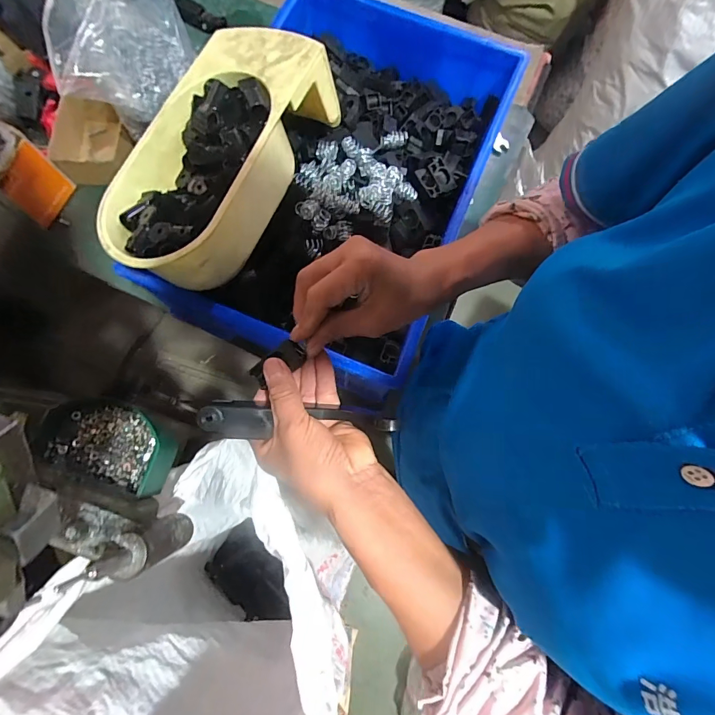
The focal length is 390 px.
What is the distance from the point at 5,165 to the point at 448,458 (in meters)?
0.608

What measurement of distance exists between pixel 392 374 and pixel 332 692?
338 mm

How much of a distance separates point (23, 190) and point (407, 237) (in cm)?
48.4

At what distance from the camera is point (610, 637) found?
0.169 meters

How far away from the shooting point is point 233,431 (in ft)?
0.990

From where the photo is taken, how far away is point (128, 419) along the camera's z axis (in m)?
0.451

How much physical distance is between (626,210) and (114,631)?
723 mm

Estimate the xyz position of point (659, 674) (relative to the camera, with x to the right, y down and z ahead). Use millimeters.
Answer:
(119, 125, 154)

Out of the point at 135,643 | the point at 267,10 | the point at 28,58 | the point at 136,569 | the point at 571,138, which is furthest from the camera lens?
the point at 571,138

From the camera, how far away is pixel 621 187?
26.4cm

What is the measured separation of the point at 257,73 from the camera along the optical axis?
38.7 cm

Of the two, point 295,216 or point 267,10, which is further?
point 267,10

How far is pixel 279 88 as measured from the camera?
0.378 metres

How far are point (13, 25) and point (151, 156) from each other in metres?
0.488

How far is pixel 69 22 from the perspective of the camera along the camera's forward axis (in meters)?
0.422

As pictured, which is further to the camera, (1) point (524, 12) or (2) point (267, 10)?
(1) point (524, 12)

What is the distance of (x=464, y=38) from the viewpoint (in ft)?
1.745

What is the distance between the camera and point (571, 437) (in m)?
0.184

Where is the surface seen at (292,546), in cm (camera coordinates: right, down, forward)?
(-7.1, 20.6, 42.5)

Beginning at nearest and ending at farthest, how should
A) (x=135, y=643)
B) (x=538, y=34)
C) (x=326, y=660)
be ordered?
1. (x=326, y=660)
2. (x=135, y=643)
3. (x=538, y=34)

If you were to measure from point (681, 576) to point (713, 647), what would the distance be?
2.4cm

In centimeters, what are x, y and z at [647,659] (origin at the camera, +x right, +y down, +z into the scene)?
(11.7, 12.2, 15.8)

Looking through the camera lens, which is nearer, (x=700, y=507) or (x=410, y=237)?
(x=700, y=507)
